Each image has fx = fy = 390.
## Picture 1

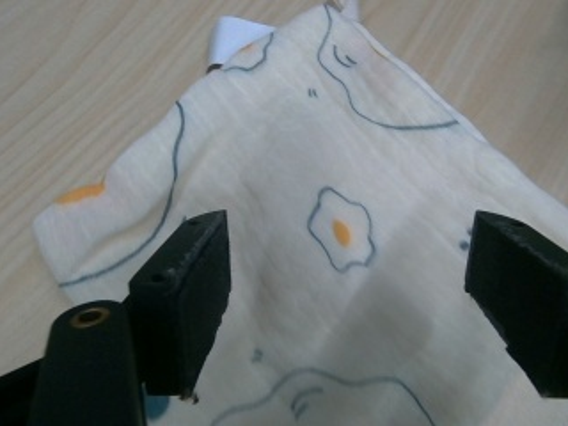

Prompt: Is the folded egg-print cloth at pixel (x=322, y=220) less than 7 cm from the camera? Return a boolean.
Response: False

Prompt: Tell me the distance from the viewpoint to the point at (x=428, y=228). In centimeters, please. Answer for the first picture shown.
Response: 13.1 cm

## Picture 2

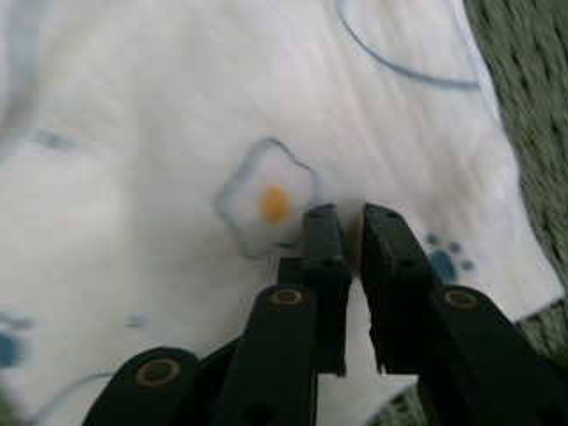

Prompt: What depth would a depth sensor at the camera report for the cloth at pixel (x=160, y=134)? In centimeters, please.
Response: 10.1 cm

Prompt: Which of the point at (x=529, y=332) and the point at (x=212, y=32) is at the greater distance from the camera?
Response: The point at (x=529, y=332)

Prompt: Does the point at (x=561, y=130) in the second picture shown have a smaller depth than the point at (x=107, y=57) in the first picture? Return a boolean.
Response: True

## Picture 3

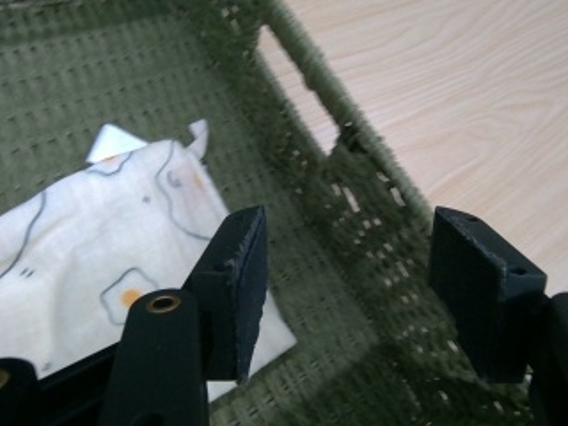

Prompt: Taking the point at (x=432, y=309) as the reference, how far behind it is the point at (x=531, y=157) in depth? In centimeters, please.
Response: 15.9 cm

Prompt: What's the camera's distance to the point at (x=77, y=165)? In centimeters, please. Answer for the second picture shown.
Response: 10.3 cm

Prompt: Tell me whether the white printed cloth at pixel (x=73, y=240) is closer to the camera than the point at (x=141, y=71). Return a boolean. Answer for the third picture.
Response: True

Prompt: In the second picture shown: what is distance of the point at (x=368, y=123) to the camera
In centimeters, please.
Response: 10.8 cm

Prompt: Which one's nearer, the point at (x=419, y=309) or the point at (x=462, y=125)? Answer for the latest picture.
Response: The point at (x=419, y=309)

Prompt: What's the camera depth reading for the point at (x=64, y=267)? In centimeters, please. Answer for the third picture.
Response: 21.5 cm

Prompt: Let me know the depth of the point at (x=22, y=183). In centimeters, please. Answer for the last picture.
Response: 24.5 cm

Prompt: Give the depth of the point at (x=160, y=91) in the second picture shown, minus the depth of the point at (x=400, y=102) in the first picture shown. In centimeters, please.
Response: -4.6 cm

